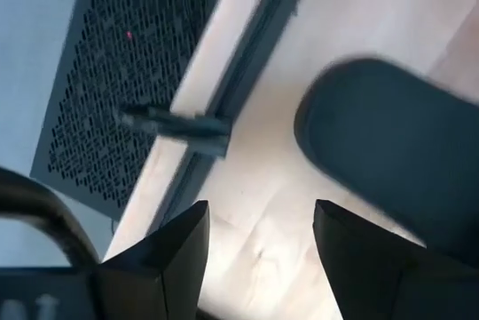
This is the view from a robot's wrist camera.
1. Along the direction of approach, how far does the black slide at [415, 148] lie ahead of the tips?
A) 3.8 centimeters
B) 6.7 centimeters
B)
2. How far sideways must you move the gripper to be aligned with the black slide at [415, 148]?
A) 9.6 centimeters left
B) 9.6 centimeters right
B)
